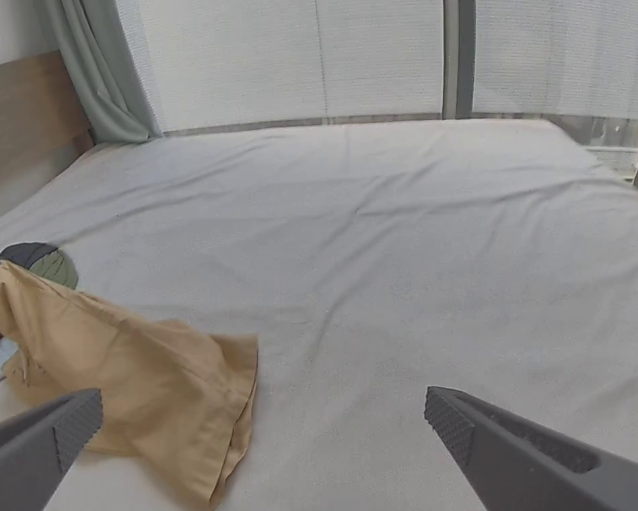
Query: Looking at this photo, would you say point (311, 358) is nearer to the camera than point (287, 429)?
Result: No.
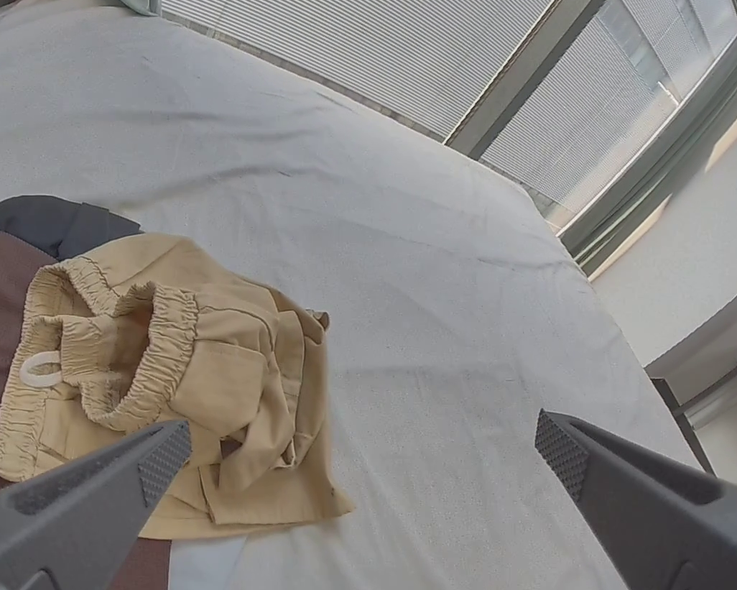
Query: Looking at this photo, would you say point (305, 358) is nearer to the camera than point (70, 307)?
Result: No.
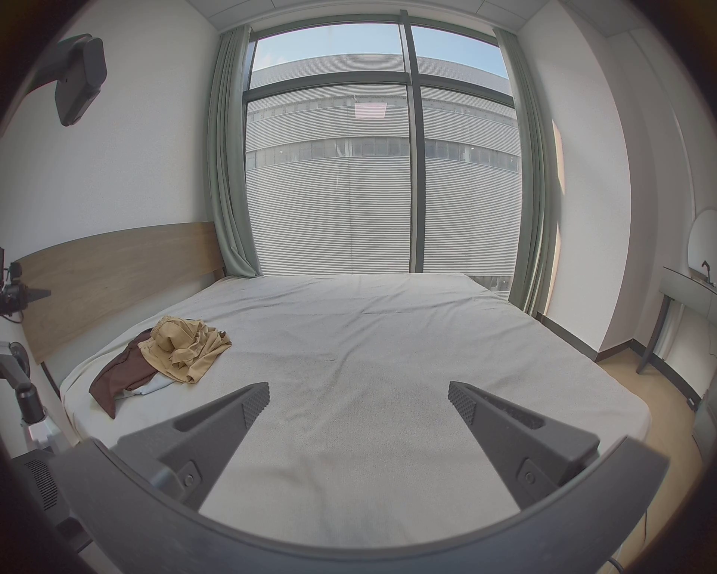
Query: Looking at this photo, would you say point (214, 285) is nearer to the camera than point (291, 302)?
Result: No.
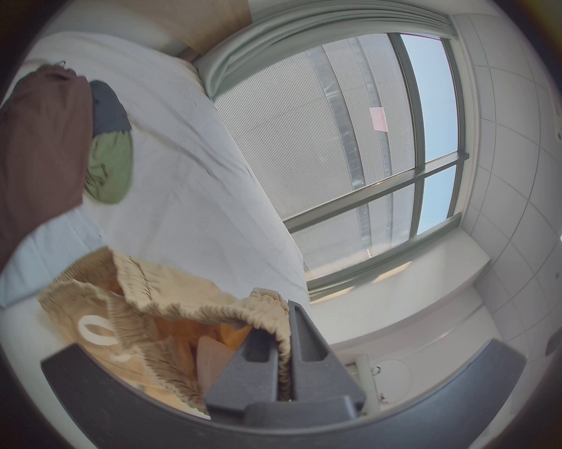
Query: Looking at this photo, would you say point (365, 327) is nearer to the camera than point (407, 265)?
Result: Yes.
